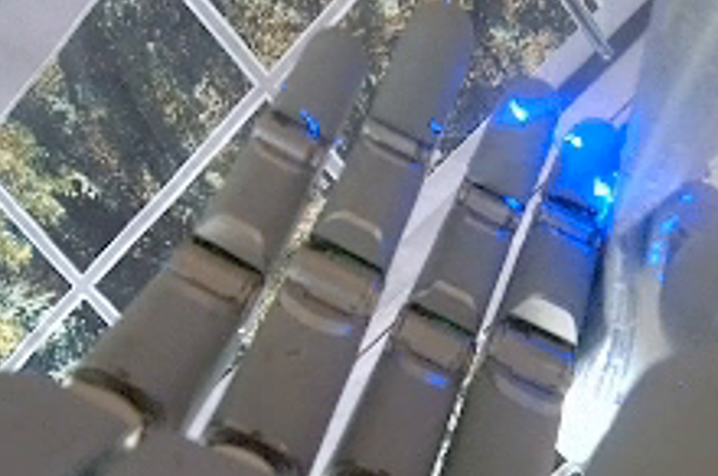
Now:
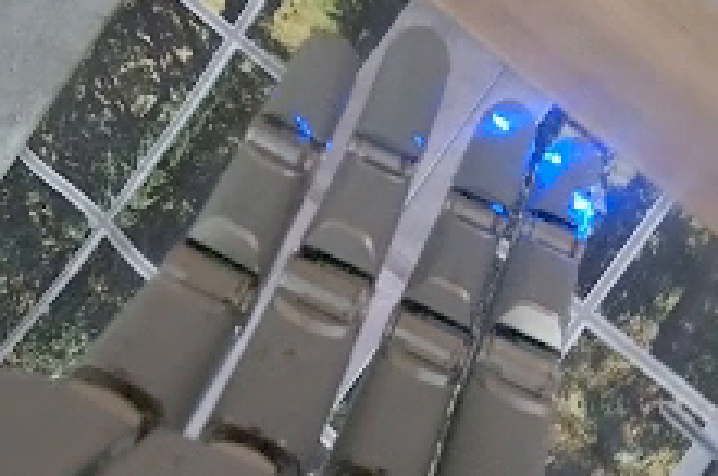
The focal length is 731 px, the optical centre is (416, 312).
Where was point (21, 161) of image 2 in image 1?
out of view
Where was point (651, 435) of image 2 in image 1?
[534, 11]
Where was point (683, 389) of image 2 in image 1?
out of view
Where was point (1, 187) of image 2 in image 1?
out of view
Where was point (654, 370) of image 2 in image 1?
out of view
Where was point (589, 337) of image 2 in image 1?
out of view
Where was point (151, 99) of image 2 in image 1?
out of view
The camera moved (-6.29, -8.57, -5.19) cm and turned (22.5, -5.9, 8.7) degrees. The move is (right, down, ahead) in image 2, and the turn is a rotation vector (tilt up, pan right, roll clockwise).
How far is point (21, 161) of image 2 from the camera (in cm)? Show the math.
Same point in image 1: out of view, so can't triangulate
Depth by eye ≈ 68.6 cm
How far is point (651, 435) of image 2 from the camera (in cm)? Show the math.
Same point in image 1: (534, 11)
Lens distortion: small, but non-square pixels can throw off triangulation
Depth by eye ≈ 54.7 cm
